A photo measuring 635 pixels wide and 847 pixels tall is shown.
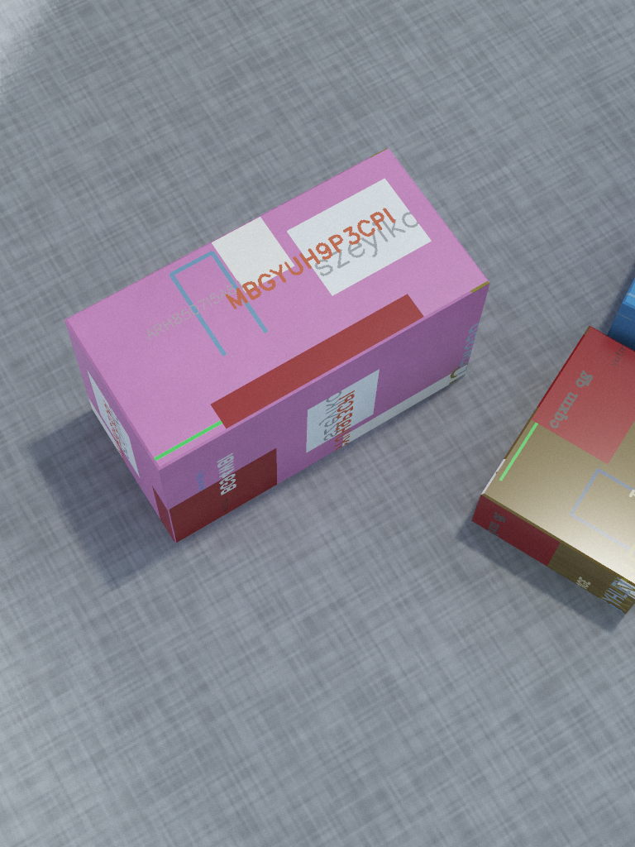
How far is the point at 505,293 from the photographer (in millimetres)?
605

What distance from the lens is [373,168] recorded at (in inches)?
20.99

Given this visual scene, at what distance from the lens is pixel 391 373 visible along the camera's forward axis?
53.8cm

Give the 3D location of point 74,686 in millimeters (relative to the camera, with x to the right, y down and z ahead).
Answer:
(-89, 96, 540)

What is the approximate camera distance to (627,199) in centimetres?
62.4

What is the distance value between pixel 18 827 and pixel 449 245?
0.257 meters

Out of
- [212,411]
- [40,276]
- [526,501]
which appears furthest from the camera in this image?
[40,276]

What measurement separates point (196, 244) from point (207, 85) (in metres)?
0.079

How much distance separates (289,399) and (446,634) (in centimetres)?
11.5

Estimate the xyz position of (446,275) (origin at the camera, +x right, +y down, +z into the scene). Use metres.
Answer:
(0.046, -0.052, 0.517)

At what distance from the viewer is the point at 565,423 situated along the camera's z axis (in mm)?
550

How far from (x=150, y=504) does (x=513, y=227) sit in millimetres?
192

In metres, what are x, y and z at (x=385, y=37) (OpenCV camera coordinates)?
(0.030, -0.172, 0.653)

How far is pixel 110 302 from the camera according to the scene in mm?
510

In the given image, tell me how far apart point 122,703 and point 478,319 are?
0.631ft

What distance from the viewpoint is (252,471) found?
1.776 feet

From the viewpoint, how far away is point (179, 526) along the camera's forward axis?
21.54 inches

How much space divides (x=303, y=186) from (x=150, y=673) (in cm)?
21.6

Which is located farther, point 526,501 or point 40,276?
point 40,276

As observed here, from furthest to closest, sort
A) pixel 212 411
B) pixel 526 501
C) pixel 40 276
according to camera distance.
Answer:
pixel 40 276, pixel 526 501, pixel 212 411

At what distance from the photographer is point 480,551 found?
0.563 m
